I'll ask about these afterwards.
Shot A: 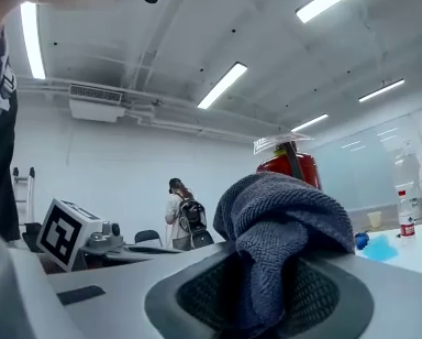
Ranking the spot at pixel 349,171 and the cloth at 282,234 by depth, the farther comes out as the spot at pixel 349,171.
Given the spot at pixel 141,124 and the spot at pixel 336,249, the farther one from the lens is the spot at pixel 141,124.
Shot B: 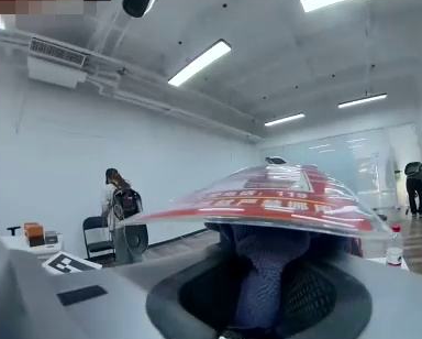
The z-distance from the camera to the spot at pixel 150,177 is 3.6 meters.
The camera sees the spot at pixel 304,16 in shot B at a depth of 1.8 meters.
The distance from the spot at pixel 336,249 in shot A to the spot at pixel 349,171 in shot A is 5.4 meters.
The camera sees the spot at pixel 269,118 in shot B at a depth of 5.0 meters.
